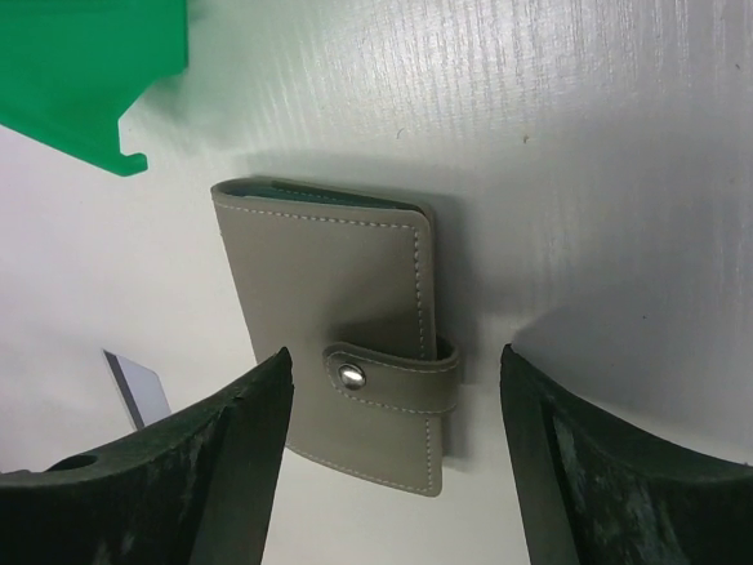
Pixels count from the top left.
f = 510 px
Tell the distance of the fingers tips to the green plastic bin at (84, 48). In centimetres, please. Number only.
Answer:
11.5
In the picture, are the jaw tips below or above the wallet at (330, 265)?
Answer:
below
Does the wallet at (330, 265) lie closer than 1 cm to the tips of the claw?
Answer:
no
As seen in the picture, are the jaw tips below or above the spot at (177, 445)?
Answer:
above
